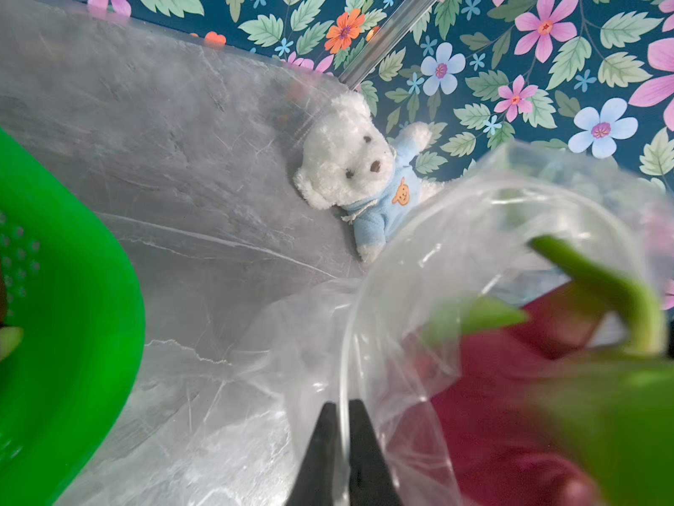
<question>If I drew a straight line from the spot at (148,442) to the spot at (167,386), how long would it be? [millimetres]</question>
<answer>32 millimeters</answer>
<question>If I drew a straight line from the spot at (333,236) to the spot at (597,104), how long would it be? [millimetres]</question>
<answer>505 millimeters</answer>
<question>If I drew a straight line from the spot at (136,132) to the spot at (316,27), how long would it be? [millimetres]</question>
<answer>372 millimeters</answer>
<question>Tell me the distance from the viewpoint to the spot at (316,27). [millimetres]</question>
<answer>486 millimeters</answer>
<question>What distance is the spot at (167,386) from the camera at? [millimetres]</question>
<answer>208 millimeters</answer>
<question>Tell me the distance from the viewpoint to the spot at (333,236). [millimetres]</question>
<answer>400 millimeters</answer>
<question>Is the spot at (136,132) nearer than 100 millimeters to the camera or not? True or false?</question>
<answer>false</answer>
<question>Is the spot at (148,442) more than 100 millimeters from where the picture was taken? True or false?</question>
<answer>true</answer>
